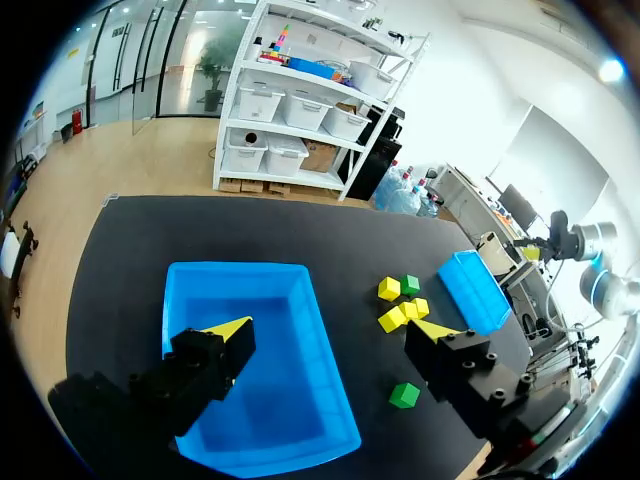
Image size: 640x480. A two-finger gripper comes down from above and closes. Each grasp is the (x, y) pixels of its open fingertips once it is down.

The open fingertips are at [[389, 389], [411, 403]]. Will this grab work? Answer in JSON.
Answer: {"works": true}

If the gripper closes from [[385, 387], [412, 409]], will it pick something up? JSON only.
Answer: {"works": true}

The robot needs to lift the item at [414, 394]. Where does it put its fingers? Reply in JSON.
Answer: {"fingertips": [[387, 385], [412, 407]]}

